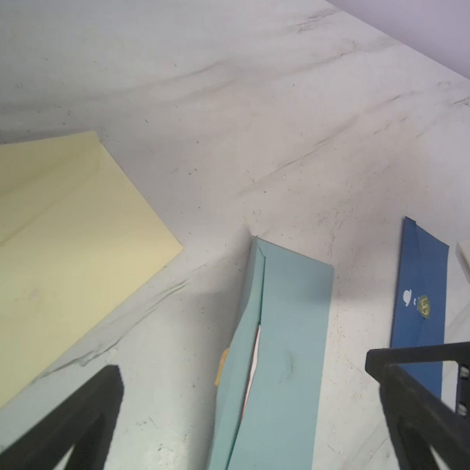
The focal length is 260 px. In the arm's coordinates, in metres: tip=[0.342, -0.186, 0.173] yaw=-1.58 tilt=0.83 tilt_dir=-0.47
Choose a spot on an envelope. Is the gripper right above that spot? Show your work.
Envelope: pixel (422, 281)
Spot straight below the gripper: (177, 336)
Gap right in the picture ≈ 0.341 m
Gap up in the picture ≈ 0.054 m
Picture right, in the arm's axes = (cos(yaw), sin(yaw)) = (cos(-1.58), sin(-1.58)) = (-0.009, -1.000)
Picture up, in the arm's axes = (-sin(yaw), cos(yaw)) = (1.000, -0.009)
Move = gap right * picture right + gap up * picture up = 0.341 * (-0.009, -1.000) + 0.054 * (1.000, -0.009) = (0.051, -0.341) m
Goal = tip + move = (0.342, -0.186) + (0.051, -0.341) = (0.393, -0.527) m
Distance to move = sqrt(0.051^2 + (-0.341)^2) = 0.345 m
Lined up (within 0.02 m)? 0.345 >= 0.02, so no
